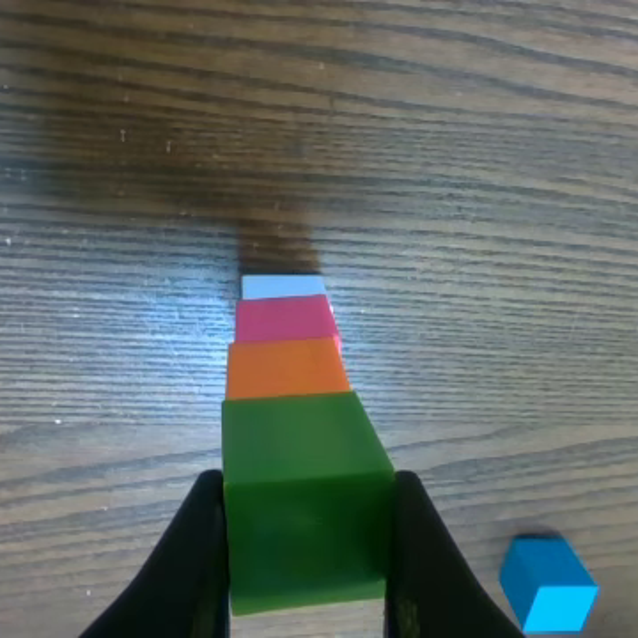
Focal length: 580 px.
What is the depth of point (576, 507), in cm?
24.5
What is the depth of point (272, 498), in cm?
8.5
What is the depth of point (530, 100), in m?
0.174
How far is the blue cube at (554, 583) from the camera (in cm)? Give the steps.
Physical size ≈ 3.7 cm
Edges: (502, 583), (596, 583)
Apparent size = 596 - 502 = 94 px
Distance = focal length * physical size / apparent size = 580 * 3.7 / 94 = 22.8 cm
